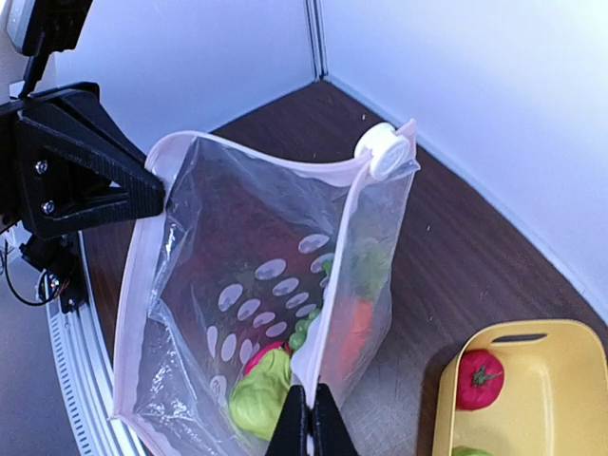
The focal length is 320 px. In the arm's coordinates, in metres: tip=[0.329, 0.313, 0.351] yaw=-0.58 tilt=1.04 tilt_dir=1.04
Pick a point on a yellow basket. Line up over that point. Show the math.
Yellow basket: pixel (549, 410)
Where the gripper would land: (337, 420)
Gap right in the picture ≈ 0.302 m
Gap up in the picture ≈ -0.039 m, after correcting for the viewing angle (in raw pixels, the point is above the landing spot)
Picture right, in the arm's axes = (cos(yaw), sin(yaw)) = (cos(-0.58), sin(-0.58)) = (0.836, -0.548)
Picture up, in the arm's axes = (-sin(yaw), cos(yaw)) = (0.548, 0.836)
Move = gap right · picture right + gap up · picture up = 0.302 · (0.836, -0.548) + (-0.039) · (0.548, 0.836) = (0.231, -0.198) m
Target = tip + move = (0.329, 0.313) + (0.231, -0.198) = (0.560, 0.115) m
Distance to move = √(0.231² + (-0.198)²) = 0.304 m
Lined up before the move (within 0.02 m)? 0.304 ≥ 0.02, so no
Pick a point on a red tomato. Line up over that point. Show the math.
Red tomato: pixel (480, 370)
Where the gripper would land: (337, 420)
Gap right in the picture ≈ 0.172 m
Gap up in the picture ≈ 0.036 m
Picture right, in the arm's axes = (cos(yaw), sin(yaw)) = (cos(-0.58), sin(-0.58)) = (0.836, -0.548)
Picture up, in the arm's axes = (-sin(yaw), cos(yaw)) = (0.548, 0.836)
Move = gap right · picture right + gap up · picture up = 0.172 · (0.836, -0.548) + 0.036 · (0.548, 0.836) = (0.164, -0.064) m
Target = tip + move = (0.329, 0.313) + (0.164, -0.064) = (0.493, 0.249) m
Distance to move = √(0.164² + (-0.064)²) = 0.176 m
Lined up before the move (within 0.02 m)? 0.176 ≥ 0.02, so no
